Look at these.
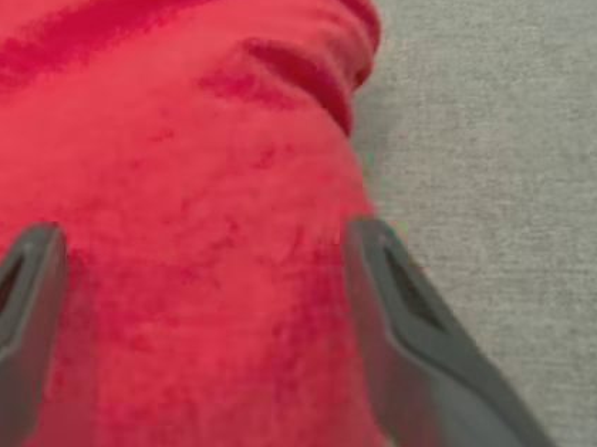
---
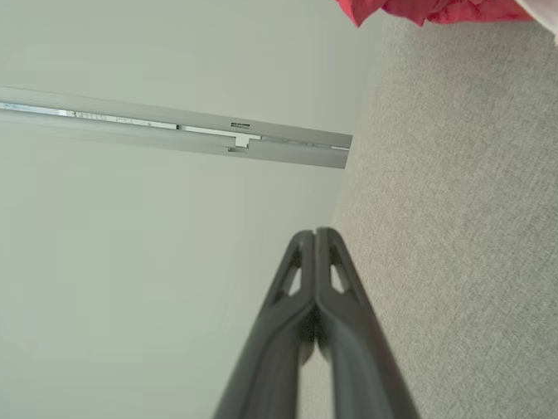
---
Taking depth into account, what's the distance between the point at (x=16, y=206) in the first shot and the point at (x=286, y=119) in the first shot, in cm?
about 5.0 cm
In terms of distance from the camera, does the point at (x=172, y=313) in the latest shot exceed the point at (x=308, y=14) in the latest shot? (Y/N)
Y
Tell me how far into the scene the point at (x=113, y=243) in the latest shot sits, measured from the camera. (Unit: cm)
about 82.5 cm
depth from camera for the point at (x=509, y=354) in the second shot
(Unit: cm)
about 17.8 cm
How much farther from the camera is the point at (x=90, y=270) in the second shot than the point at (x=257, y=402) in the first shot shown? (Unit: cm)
75.6 cm
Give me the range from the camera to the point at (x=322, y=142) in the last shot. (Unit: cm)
about 80.1 cm
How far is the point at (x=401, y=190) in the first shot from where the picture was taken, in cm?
about 17.9 cm
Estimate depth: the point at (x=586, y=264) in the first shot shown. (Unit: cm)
about 16.1 cm
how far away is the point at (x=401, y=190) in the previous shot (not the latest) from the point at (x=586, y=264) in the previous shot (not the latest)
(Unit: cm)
about 4.3 cm
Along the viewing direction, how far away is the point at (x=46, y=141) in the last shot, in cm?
about 71.7 cm
